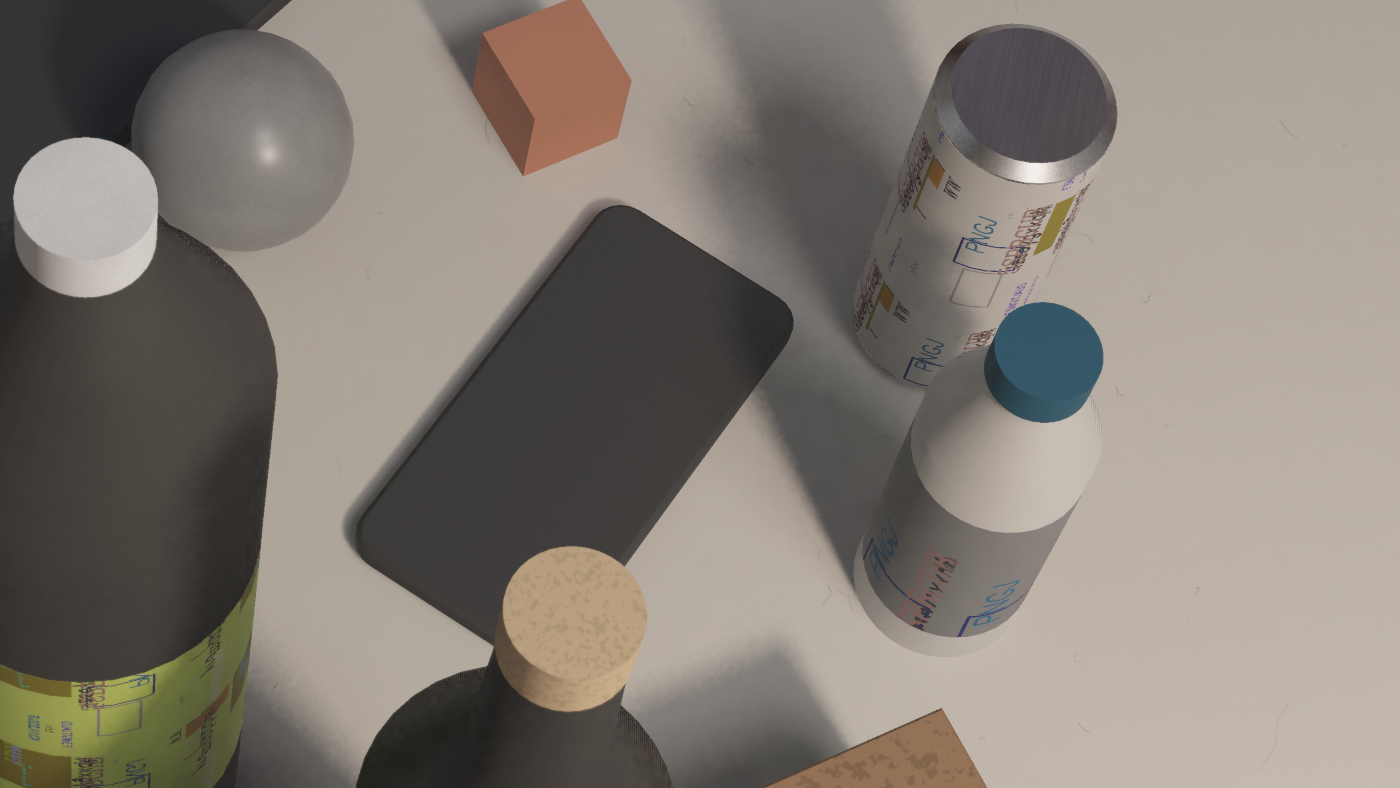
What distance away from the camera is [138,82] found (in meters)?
1.15

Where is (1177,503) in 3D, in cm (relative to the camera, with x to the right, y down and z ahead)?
(14.8, 3.4, 114.0)

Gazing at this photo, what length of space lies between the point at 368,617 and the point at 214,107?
0.16m

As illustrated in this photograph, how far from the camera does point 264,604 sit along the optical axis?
3.539 feet

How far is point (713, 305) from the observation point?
3.735ft

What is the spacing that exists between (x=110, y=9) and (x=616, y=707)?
0.45 meters

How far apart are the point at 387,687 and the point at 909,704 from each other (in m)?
0.15

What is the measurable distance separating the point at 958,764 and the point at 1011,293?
15.9 centimetres

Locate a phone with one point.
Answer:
[576,417]

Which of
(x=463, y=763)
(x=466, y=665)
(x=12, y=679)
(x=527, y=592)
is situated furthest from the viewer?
(x=466, y=665)

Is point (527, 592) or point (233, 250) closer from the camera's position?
point (527, 592)

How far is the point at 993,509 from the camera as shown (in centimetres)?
101.6

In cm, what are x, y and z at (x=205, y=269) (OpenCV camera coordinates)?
(-11.1, -2.8, 83.1)

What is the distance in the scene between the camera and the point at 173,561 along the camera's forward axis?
848 mm

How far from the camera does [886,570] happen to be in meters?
1.08

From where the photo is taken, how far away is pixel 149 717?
3.030ft

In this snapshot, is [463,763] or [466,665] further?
[466,665]

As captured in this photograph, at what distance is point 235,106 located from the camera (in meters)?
1.08
